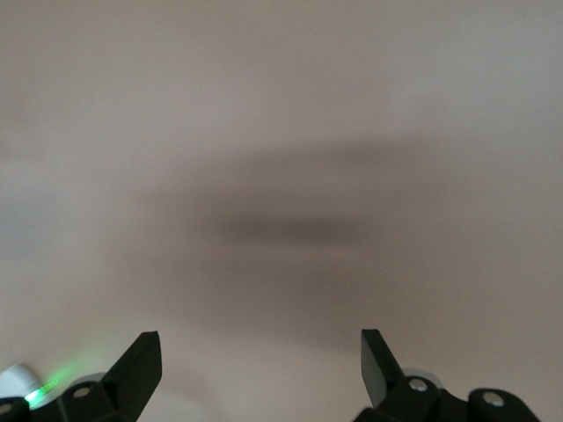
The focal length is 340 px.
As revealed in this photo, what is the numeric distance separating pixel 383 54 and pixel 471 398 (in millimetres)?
349

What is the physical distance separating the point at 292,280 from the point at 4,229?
0.699 m

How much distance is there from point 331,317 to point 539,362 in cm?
24.5

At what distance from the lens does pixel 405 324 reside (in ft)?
1.433

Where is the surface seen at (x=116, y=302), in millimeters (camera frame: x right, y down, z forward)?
(-329, 178, 665)

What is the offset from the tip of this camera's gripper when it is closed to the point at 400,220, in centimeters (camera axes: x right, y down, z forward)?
(15.0, -5.0, 24.0)

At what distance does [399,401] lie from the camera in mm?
97

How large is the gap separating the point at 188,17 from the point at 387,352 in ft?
1.523

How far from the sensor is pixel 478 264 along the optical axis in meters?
0.384

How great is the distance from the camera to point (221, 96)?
449 mm

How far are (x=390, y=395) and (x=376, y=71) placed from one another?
1.134 ft

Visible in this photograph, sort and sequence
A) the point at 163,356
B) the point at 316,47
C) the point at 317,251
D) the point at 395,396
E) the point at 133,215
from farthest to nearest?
the point at 163,356 > the point at 133,215 > the point at 317,251 > the point at 316,47 > the point at 395,396

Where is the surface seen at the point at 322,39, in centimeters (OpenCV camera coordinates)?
(4.3, -19.5, 38.1)

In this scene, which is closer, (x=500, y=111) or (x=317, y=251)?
(x=500, y=111)

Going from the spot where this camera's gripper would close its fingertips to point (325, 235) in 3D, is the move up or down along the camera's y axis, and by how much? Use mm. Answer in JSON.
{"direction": "up", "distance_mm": 30}

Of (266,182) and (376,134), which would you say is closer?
(376,134)

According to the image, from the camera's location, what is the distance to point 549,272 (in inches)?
14.11

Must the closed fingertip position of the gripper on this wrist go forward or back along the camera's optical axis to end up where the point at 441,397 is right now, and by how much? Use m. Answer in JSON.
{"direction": "back", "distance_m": 0.062}

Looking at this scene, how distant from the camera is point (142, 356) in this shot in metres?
0.131

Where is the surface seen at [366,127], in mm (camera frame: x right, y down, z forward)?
(95, -98, 390)

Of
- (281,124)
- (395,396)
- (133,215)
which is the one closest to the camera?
(395,396)

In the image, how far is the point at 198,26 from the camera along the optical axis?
17.11 inches

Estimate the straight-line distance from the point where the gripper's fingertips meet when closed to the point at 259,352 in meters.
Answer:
0.413

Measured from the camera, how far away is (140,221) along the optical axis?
0.574m

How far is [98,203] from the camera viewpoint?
0.608 metres

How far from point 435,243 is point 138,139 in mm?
450

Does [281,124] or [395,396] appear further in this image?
[281,124]
